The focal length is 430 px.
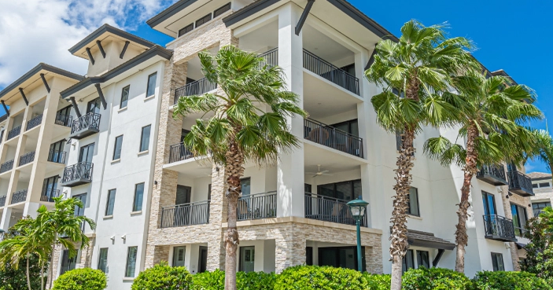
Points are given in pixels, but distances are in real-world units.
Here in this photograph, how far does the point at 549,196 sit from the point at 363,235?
106 ft

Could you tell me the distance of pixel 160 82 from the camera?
960 inches

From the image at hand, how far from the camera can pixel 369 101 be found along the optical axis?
70.1ft

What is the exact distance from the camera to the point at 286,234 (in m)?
16.0

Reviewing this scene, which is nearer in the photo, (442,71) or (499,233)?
(442,71)

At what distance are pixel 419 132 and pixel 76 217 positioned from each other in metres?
19.3

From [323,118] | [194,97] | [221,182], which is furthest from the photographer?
[323,118]

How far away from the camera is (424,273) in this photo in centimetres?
1502

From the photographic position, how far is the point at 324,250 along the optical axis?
69.5 ft

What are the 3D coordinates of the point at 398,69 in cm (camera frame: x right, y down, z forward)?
(456, -282, 1593)

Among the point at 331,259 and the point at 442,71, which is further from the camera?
the point at 331,259

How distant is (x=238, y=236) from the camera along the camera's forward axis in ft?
52.2

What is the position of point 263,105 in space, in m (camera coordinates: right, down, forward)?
(-0.61, -1.85, 20.08)

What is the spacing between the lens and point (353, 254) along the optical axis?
19.9 m

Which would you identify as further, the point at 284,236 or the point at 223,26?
the point at 223,26

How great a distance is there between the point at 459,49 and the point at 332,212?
8.31 metres

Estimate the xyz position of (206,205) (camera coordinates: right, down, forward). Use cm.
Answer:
(-337, 292, 2065)

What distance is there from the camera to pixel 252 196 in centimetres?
1824

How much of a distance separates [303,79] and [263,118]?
485cm

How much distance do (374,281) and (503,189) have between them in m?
16.7

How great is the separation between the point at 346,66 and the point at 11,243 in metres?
19.6

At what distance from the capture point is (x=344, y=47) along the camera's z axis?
72.3 ft

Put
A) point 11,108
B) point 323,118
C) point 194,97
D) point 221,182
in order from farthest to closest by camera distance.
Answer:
1. point 11,108
2. point 323,118
3. point 221,182
4. point 194,97
